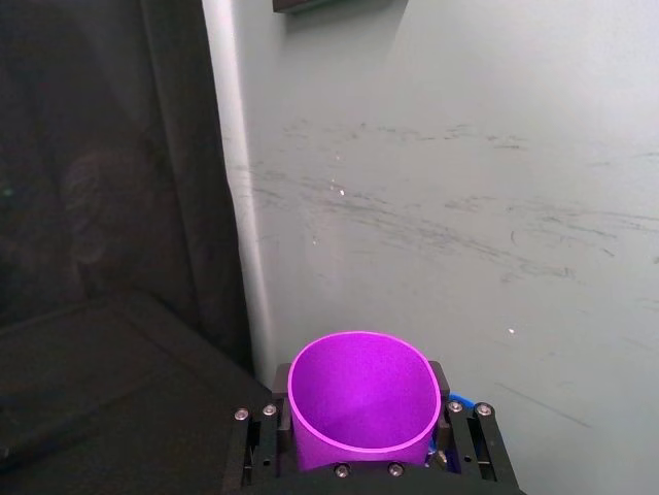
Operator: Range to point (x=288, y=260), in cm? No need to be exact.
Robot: 90cm
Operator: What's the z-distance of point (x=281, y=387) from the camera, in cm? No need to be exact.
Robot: 15cm
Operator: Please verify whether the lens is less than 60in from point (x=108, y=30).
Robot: yes
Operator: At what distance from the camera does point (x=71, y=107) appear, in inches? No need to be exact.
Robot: 26in
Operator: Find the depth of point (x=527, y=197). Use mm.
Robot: 468mm
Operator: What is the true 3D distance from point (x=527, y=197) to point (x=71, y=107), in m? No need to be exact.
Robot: 0.71m
